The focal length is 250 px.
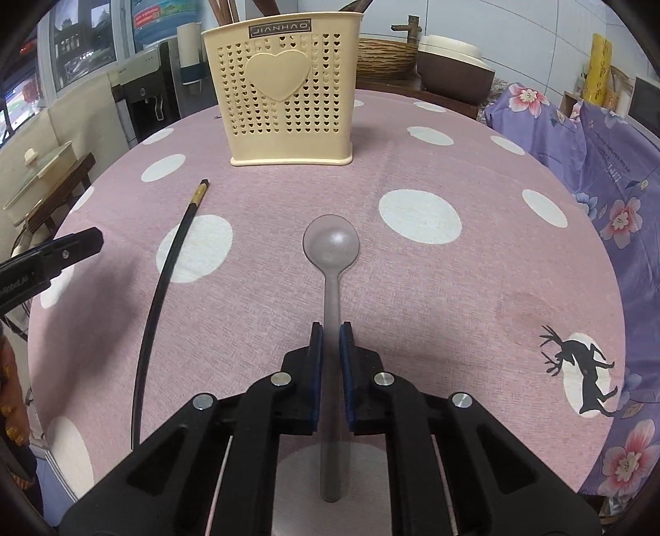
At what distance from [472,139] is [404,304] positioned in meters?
0.34

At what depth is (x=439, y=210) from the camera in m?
0.20

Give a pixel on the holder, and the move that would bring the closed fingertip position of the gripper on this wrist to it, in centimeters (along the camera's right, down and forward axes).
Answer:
(285, 91), offset (-4.2, -19.2, 5.6)

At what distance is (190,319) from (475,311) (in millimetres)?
177

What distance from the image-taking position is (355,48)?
0.15 meters

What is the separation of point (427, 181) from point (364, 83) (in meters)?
0.59

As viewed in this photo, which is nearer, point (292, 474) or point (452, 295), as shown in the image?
point (292, 474)

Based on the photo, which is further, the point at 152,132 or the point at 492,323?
the point at 152,132

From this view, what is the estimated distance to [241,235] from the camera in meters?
0.18

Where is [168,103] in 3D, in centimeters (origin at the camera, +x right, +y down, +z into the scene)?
(-56.9, -57.2, 61.5)

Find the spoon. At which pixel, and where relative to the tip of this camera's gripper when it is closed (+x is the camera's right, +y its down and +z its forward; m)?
(331, 248), offset (-0.001, -0.049, 0.039)

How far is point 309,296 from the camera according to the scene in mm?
149

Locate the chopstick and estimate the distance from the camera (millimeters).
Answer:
[165, 280], 151 millimeters

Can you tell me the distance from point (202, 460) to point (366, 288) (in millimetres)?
126

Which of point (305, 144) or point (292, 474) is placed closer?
point (292, 474)

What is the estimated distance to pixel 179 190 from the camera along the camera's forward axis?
228 mm

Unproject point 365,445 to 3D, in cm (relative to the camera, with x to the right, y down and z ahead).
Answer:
(1.6, 8.3, 9.6)

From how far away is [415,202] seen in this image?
0.678 ft

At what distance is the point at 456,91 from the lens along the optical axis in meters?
0.52

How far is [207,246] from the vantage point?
0.17 meters
